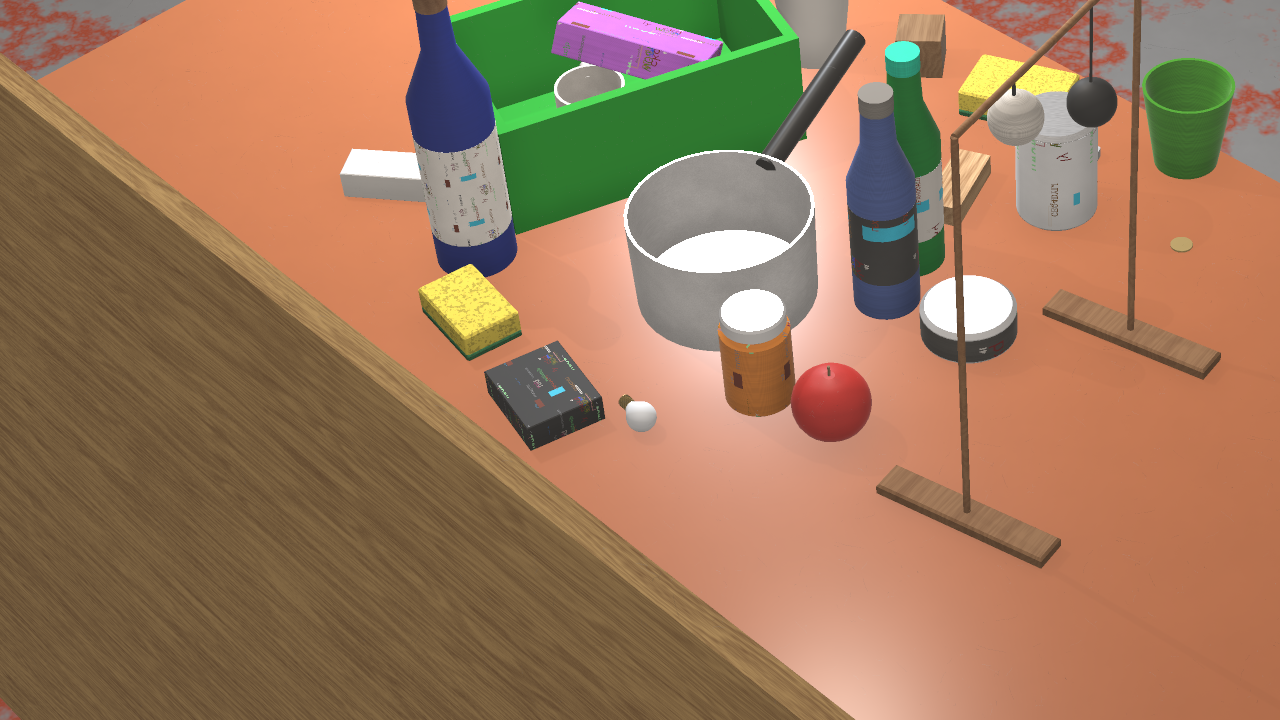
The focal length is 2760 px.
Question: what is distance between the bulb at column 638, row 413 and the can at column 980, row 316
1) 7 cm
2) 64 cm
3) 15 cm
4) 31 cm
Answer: 4) 31 cm

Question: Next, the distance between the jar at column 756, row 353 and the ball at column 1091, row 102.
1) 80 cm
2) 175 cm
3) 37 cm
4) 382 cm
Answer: 3) 37 cm

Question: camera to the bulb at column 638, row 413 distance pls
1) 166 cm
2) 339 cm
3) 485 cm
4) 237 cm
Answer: 4) 237 cm

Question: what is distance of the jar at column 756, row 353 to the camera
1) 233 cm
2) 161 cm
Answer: 1) 233 cm

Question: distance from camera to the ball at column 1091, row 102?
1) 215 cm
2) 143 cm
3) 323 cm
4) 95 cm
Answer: 1) 215 cm

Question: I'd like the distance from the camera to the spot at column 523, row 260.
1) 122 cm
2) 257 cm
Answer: 2) 257 cm

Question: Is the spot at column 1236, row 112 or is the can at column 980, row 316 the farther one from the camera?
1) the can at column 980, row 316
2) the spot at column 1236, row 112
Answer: 2) the spot at column 1236, row 112

